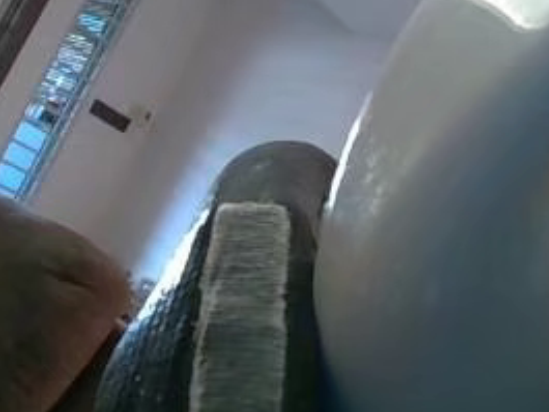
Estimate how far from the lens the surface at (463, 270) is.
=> approx. 57mm
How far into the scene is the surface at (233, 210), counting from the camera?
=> approx. 73mm
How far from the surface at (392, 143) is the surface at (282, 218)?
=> approx. 15mm
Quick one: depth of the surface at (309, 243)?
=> approx. 70mm
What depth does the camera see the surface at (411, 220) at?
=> approx. 58mm
